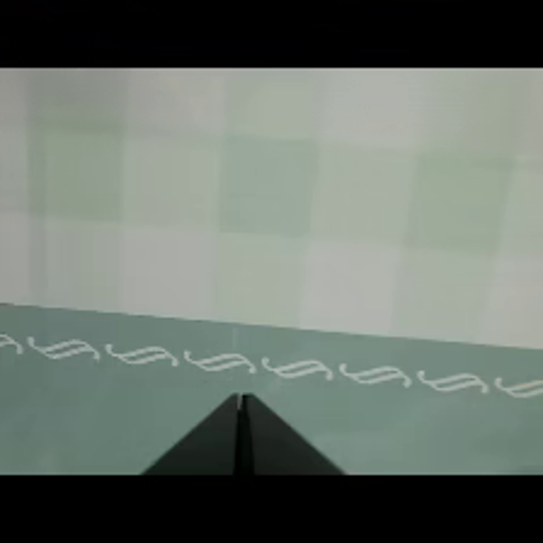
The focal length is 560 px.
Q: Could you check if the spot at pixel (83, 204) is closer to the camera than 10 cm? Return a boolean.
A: False
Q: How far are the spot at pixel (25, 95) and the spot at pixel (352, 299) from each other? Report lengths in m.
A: roughly 0.166 m
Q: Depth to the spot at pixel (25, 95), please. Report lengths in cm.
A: 23.2 cm or so.
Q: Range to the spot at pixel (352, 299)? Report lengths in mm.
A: About 255 mm.
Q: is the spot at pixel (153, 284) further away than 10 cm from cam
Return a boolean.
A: True
